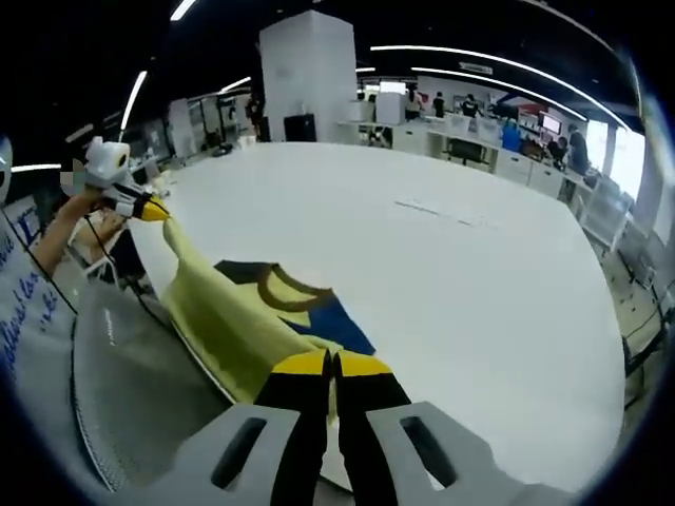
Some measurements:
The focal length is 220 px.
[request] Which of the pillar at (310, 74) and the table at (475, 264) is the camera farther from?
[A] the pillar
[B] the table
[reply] [A] the pillar
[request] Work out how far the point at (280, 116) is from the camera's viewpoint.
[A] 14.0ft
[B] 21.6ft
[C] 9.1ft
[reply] [C] 9.1ft
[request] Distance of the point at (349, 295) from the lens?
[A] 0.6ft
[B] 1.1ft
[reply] [B] 1.1ft
